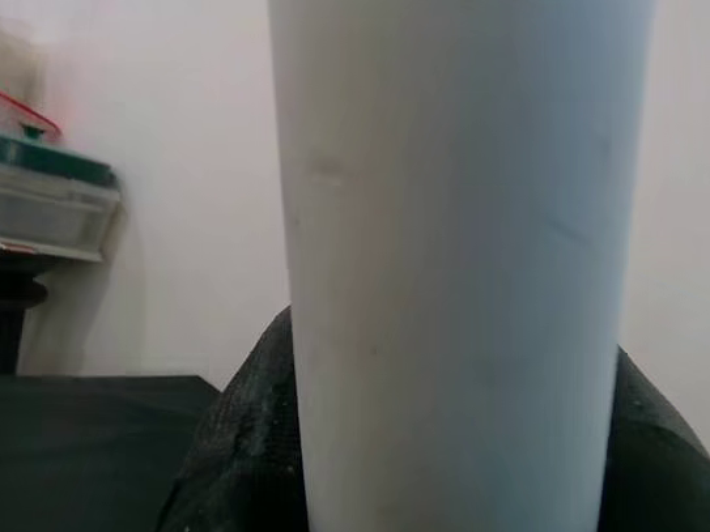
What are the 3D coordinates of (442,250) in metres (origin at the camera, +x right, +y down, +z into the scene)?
(0.011, -0.002, 0.064)

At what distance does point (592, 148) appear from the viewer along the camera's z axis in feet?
0.197

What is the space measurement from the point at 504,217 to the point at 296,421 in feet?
0.119

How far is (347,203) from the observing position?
0.066 metres

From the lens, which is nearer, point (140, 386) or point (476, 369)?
point (476, 369)

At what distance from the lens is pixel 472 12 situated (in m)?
0.054

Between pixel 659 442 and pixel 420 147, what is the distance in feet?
0.157

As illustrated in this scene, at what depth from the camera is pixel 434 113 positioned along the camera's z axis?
5.9cm

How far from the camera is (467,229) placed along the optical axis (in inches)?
2.48

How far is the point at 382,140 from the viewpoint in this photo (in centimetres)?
6.2

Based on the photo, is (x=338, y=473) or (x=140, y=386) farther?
(x=140, y=386)

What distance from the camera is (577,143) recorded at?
0.059 m

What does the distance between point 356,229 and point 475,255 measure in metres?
0.015

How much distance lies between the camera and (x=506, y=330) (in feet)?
0.217

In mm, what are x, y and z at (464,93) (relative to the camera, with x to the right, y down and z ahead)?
(12, -19, 57)

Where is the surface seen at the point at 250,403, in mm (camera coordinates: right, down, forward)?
(-13, 17, 69)

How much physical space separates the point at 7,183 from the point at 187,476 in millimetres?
1156

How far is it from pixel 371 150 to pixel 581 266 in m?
0.029

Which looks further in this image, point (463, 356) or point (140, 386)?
point (140, 386)

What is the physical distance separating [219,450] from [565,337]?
4.4 cm

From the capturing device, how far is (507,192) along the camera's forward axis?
61mm
